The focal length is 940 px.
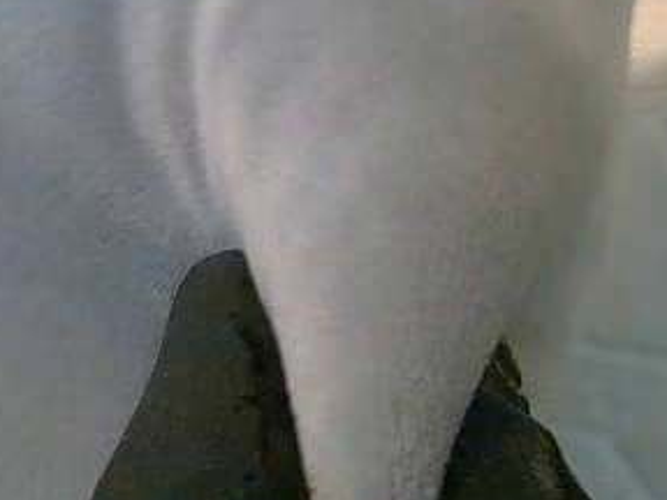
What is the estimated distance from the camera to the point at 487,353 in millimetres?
71

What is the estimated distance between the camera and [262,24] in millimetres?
87

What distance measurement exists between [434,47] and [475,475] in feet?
0.12

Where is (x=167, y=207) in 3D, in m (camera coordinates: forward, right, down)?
(0.101, -0.018, -0.005)

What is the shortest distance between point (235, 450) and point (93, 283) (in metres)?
0.05

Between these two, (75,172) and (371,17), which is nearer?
(371,17)

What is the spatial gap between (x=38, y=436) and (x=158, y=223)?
1.02 inches

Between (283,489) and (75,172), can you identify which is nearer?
(283,489)

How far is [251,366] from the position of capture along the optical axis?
69 mm

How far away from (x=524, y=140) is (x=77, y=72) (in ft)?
0.17

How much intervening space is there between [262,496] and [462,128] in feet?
0.11

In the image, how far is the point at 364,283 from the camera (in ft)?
0.23

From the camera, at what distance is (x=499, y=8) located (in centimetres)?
8.5

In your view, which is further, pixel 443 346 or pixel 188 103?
pixel 188 103

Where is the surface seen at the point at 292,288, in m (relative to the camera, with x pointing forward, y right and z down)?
(0.072, -0.003, 0.003)

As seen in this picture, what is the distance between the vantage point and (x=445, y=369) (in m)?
0.07

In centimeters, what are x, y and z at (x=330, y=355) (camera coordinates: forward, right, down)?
(6.8, 0.0, 0.8)

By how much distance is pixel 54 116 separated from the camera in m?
0.10

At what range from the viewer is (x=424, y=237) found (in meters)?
0.07

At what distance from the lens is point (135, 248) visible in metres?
0.10
